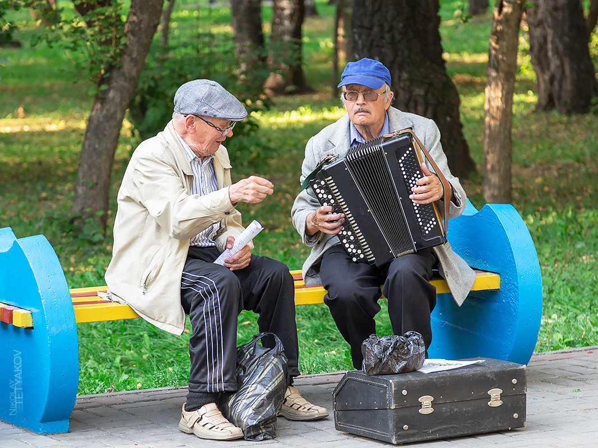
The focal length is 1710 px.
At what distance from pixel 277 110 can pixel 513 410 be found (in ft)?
92.9

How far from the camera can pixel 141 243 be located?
8.02 m

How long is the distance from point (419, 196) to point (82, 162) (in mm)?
8843

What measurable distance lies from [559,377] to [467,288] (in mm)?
982

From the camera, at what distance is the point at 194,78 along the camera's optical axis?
2066cm

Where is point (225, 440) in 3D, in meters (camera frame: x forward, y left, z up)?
(7.48, 0.32, -0.95)

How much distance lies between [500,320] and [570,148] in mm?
17558

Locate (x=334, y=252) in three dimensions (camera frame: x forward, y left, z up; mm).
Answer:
(8976, -188, -149)

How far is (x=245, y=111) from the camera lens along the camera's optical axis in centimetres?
837

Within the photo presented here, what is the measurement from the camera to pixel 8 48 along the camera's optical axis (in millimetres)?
60165

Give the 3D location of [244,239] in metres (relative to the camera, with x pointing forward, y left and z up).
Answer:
(8.16, 0.26, -0.07)

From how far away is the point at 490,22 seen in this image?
60.4 meters

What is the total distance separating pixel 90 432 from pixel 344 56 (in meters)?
37.6

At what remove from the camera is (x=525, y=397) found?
25.0ft

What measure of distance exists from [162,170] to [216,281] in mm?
591

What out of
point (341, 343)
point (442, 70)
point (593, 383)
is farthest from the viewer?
point (442, 70)

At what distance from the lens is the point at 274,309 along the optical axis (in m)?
8.28

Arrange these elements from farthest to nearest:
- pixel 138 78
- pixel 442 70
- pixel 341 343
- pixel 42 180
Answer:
1. pixel 42 180
2. pixel 442 70
3. pixel 138 78
4. pixel 341 343

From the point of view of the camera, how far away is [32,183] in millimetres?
23987

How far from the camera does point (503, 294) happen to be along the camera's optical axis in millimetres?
9038

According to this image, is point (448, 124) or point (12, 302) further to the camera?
point (448, 124)

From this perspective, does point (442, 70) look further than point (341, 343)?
Yes

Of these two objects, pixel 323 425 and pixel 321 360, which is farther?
pixel 321 360
